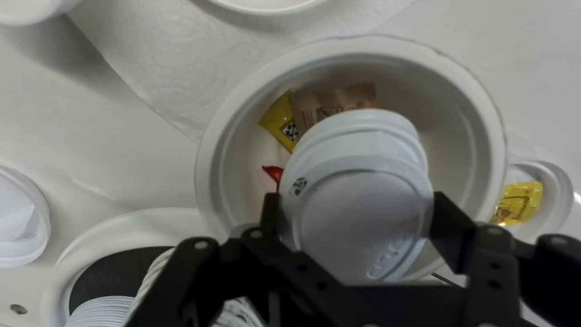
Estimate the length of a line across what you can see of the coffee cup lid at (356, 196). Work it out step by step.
Physical span: about 6.7 cm
Opposite edges: (281, 201), (433, 191)
Apparent span = sqrt((433 - 281)^2 + (201 - 191)^2) = 152 px
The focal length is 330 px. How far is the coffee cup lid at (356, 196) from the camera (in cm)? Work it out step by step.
Distance = focal length * physical span / apparent span = 330 * 6.7 / 152 = 14.5 cm
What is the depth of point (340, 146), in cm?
14.1
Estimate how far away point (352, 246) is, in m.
0.16
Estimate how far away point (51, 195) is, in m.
0.23
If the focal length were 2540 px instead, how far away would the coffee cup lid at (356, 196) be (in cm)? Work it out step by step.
Distance = focal length * physical span / apparent span = 2540 * 6.7 / 152 = 112.0 cm
